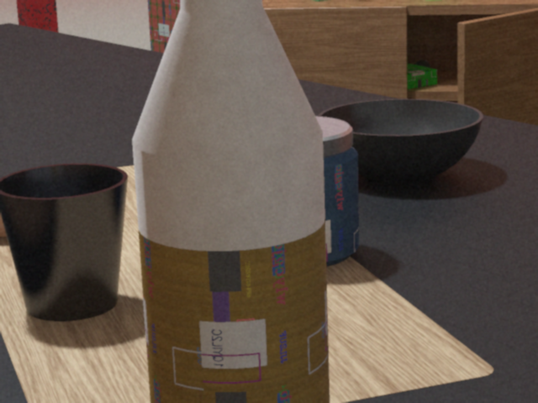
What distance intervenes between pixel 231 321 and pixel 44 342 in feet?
1.08

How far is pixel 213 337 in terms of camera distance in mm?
494

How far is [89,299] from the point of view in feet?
2.70

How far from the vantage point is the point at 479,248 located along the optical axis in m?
0.93

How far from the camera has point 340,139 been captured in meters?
0.89

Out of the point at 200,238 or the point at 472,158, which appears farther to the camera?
the point at 472,158

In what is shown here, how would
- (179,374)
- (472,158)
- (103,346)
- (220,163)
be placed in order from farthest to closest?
(472,158) > (103,346) > (179,374) > (220,163)

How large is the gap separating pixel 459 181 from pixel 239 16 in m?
0.65

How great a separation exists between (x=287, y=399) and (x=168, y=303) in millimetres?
61

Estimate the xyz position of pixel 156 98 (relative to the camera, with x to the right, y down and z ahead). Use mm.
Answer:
(-43, -40, 490)

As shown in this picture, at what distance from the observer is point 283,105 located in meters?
0.48

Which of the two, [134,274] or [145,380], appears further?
[134,274]

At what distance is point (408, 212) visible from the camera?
1.03 meters

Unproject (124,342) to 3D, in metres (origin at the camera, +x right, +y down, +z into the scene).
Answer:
(-0.089, 0.087, 0.789)

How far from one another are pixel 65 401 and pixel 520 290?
31.8 centimetres

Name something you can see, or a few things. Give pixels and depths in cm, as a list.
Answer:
- bowl (408,149): 106.3 cm

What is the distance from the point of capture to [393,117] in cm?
119.3

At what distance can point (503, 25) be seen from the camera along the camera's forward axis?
6.816ft
